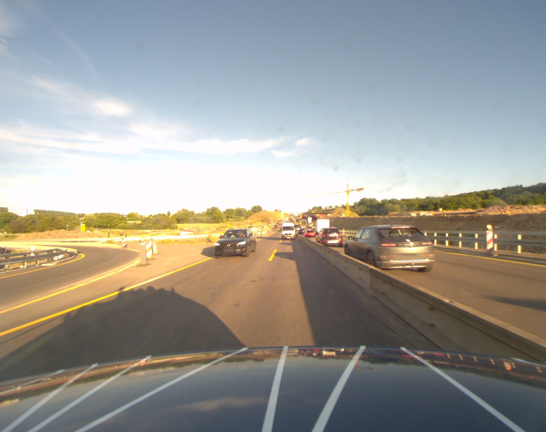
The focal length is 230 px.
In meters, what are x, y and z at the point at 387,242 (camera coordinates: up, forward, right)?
(-0.74, 6.11, 3.19)

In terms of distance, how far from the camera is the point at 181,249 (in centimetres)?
2423

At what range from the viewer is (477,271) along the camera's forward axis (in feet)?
24.1

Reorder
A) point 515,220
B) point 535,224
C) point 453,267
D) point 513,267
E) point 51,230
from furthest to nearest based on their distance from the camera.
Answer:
point 51,230 → point 515,220 → point 535,224 → point 513,267 → point 453,267

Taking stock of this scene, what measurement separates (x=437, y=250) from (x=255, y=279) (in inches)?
214

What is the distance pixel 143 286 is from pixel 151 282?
2.29 ft

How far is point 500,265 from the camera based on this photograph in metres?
8.41

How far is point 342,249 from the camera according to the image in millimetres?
17030

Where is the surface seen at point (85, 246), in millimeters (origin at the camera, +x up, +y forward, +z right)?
(-4765, 36006, -28122)

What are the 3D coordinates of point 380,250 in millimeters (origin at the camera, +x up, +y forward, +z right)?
(-1018, 6446, 3156)

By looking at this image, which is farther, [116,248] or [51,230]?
[51,230]

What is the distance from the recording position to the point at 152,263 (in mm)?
13522

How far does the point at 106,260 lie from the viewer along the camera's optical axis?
57.1 ft

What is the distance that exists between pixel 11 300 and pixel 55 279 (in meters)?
3.50

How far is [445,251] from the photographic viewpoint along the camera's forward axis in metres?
5.49

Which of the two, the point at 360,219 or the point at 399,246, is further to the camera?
the point at 360,219

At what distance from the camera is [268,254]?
15197mm

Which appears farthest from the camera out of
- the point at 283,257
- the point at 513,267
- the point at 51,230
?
the point at 51,230

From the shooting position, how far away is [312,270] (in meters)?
8.87

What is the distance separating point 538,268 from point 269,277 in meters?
9.71

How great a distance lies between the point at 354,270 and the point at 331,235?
10959 millimetres

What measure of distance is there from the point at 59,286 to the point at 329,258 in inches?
404

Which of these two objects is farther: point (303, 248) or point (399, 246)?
point (303, 248)
